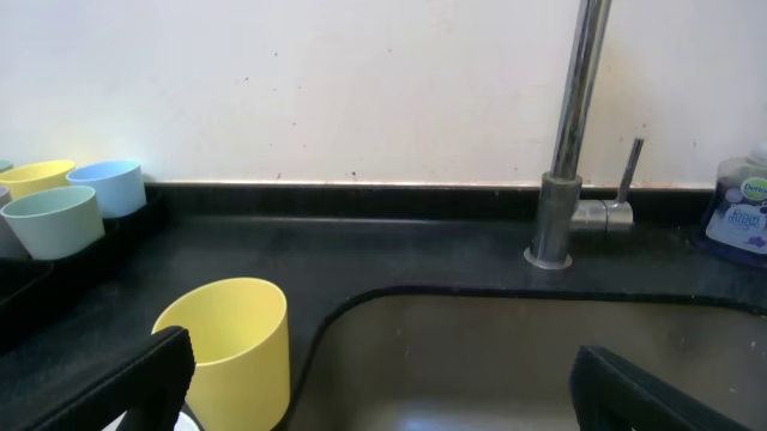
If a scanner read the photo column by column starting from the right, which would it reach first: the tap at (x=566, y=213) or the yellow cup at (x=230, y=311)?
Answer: the tap
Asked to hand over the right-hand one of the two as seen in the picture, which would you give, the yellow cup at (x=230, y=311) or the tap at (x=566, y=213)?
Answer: the tap
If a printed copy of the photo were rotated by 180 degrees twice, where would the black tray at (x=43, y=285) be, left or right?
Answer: left
